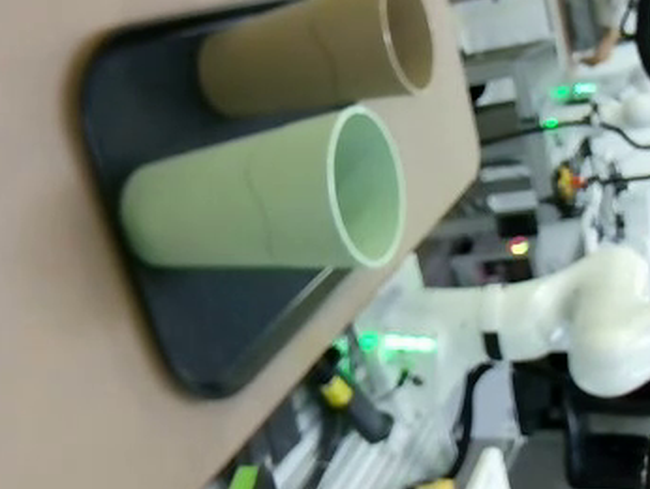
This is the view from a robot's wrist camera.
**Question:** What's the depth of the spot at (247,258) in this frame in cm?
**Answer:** The camera is 38 cm from the spot at (247,258).

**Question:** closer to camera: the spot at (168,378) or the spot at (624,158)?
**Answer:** The spot at (168,378) is closer to the camera.

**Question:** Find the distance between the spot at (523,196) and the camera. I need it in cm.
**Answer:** The camera is 250 cm from the spot at (523,196).

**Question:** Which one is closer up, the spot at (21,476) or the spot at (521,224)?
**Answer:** That would be the spot at (21,476).

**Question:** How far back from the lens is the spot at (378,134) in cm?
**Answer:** About 38 cm from the camera.

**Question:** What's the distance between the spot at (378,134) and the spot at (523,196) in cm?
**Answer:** Straight line: 224 cm.

